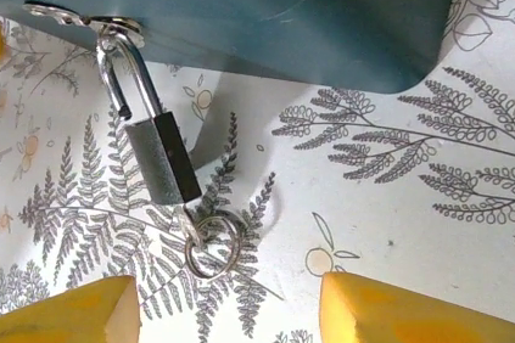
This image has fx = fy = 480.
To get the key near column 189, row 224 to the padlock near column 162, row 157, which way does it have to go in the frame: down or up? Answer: up
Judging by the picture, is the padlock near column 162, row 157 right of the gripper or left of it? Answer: left
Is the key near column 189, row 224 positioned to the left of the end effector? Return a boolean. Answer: true
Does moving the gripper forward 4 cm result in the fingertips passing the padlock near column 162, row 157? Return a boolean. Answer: false
